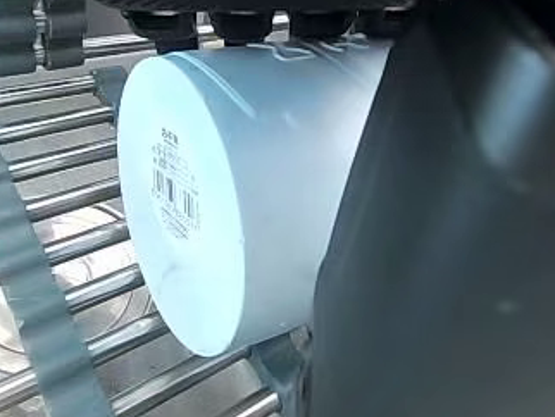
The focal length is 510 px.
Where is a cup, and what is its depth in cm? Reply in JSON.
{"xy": [231, 209], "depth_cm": 8.2}
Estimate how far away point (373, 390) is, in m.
0.073
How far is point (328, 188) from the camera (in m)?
0.086
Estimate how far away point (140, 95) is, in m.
0.102
